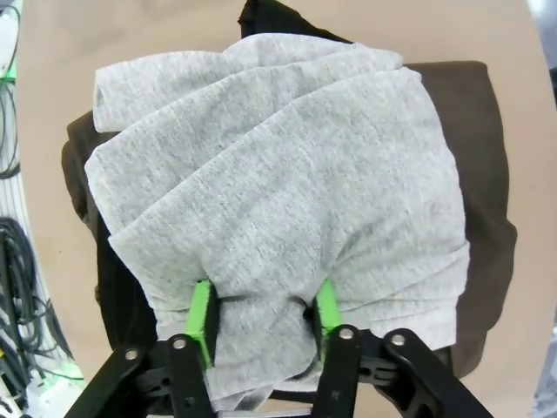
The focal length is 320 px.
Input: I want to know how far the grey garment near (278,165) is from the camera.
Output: It's about 134 mm away.
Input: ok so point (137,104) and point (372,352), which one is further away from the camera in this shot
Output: My answer is point (137,104).
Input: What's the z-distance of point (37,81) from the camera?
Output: Close to 278 mm.
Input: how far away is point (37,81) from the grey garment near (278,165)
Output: Around 354 mm.
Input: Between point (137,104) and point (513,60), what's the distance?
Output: approx 303 mm
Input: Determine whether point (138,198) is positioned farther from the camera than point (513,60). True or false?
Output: false
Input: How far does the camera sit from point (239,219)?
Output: Depth: 131 mm.
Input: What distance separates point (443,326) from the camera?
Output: Somewhere near 143 mm.
